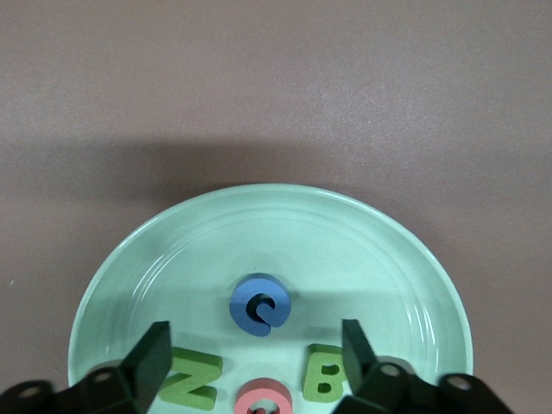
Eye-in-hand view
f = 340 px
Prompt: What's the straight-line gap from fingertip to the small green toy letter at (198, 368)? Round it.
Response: 4 centimeters

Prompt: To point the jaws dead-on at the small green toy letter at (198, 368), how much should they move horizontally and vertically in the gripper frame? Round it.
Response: 3 centimeters left, 3 centimeters down

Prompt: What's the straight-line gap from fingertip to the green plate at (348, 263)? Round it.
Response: 6 centimeters

